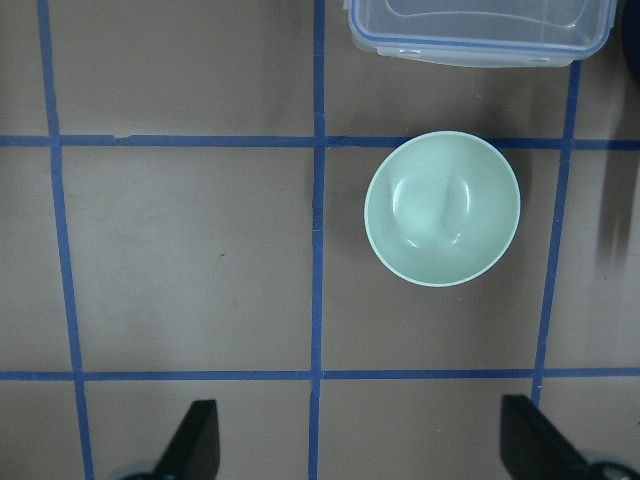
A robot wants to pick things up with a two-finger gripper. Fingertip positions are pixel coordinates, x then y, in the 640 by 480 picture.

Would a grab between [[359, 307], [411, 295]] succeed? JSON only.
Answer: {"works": false, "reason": "misses"}

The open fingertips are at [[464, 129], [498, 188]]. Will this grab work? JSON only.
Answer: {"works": false, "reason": "finger_hits_object"}

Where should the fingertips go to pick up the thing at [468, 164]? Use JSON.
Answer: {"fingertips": [[391, 279], [414, 237]]}

